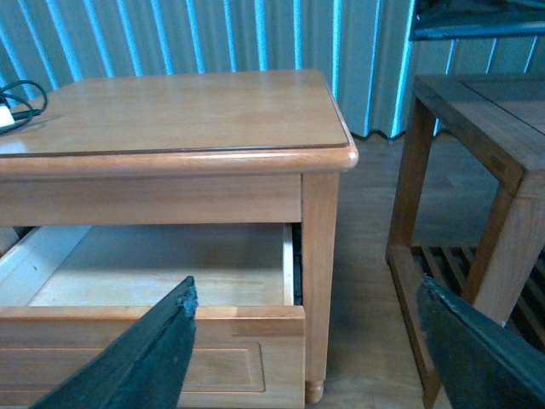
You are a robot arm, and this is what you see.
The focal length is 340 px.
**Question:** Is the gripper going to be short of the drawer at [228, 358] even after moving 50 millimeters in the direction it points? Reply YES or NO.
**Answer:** YES

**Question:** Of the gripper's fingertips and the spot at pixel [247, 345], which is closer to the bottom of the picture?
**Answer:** the spot at pixel [247, 345]

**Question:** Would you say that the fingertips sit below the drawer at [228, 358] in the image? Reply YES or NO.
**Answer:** NO

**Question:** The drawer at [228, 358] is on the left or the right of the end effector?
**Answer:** left

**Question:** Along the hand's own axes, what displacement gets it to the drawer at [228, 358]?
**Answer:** left by 48 millimeters, down by 199 millimeters and forward by 119 millimeters

